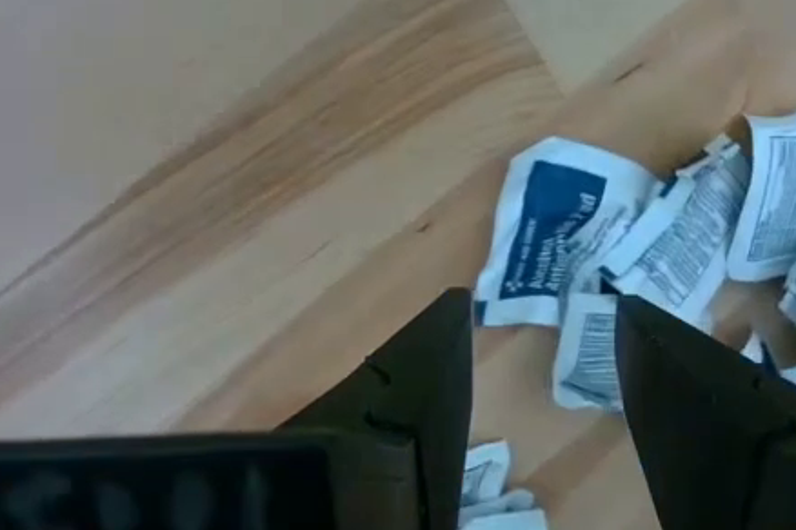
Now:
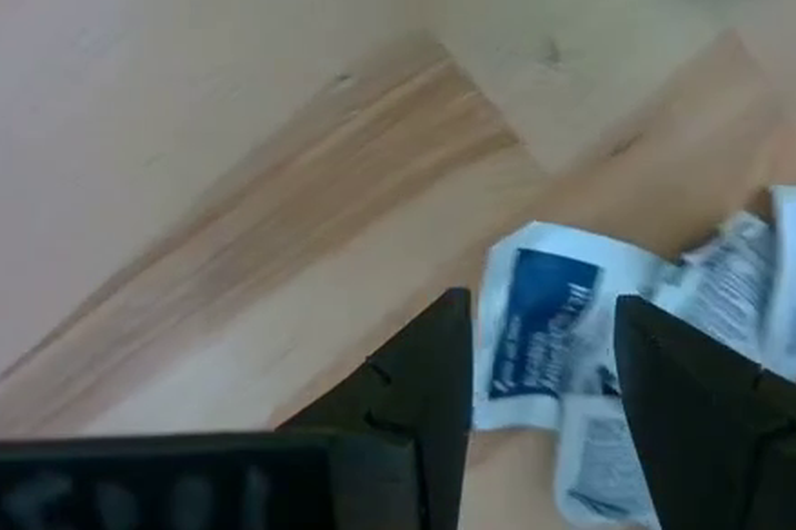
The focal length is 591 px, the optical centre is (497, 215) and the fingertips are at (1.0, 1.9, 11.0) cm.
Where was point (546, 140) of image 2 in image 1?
[564, 62]
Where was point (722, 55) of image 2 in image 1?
out of view
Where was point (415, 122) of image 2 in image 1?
[452, 36]
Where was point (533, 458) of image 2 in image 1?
[534, 351]
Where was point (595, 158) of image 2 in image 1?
[604, 81]
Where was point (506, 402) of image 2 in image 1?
[514, 301]
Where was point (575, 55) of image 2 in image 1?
out of view
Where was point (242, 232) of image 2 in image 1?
[286, 131]
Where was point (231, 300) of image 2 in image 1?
[270, 197]
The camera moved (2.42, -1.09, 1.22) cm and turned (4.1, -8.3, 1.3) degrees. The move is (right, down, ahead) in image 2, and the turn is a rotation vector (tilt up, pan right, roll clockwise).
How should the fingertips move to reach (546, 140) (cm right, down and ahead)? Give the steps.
Match in image 1: (564, 62)
Lens distortion: small
With the camera's turn undone = (564, 62) rotated by (-4.1, 8.3, -1.3) degrees = (648, 101)
Shift in x = 648 − 546 = 102 px
Pixels from centre = 648 − 497 = 151 px
Depth = (focal length × move right − pixels from centre × move ahead) / shift = (591 × 2.42 − 151 × 1.22) / 102 = (1430.22 − 184.22) / 102 = 1246 / 102 = 12.2 cm
Right of the camera = (x − centre x) × depth / focal length = (546 − 497) × 12.2 / 591 = 1.0 cm
Down from the camera = (y − centre y) × depth / focal length = (140 − 215) × 12.2 / 591 = -1.5 cm
Offset = (right, down, depth) − fingertips = (1.0, -1.5, 12.2) − (1.0, 1.9, 11.0) = (0.0, -3.4, 1.2) cm
Between the fingers? no
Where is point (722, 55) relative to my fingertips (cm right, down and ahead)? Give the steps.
Match in image 1: out of view, so can't triangulate
Depth ≈ 12.2 cm
Right of the camera = (x − centre x) × depth / focal length = (722 − 497) × 12.2 / 591 = 4.6 cm
Down from the camera = (y − centre y) × depth / focal length = (55 − 215) × 12.2 / 591 = -3.3 cm
Offset = (right, down, depth) − fingertips = (4.6, -3.3, 12.2) − (1.0, 1.9, 11.0) = (3.6, -5.2, 1.2) cm
Between the fingers? no
